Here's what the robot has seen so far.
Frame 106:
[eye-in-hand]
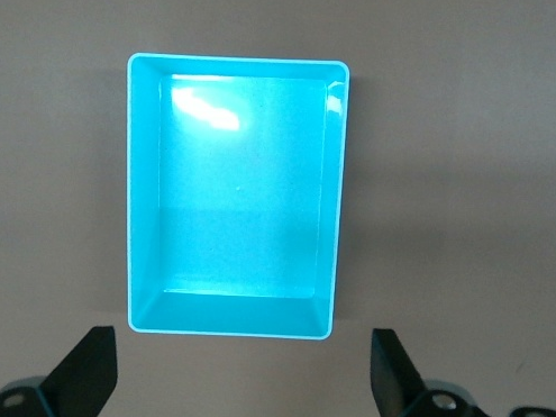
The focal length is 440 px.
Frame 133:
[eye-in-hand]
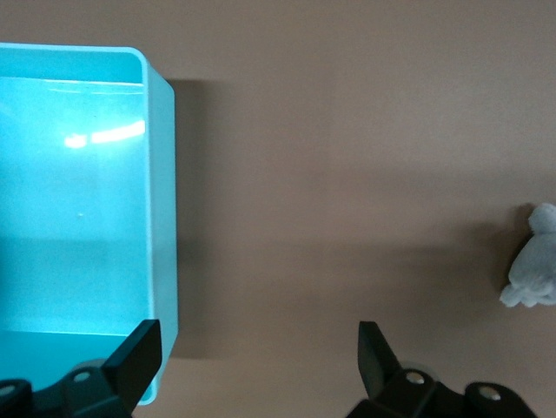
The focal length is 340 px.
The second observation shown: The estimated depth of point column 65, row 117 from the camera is 37 cm.
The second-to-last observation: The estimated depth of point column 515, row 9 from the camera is 55 cm.
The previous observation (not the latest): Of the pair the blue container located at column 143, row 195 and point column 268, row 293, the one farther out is point column 268, row 293.
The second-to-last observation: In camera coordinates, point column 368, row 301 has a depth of 62 cm.
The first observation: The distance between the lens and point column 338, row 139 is 50 cm.
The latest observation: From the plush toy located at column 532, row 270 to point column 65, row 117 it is 54 cm.
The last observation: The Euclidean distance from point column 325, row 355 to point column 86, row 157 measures 37 cm.
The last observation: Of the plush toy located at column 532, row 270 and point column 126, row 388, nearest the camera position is point column 126, row 388.
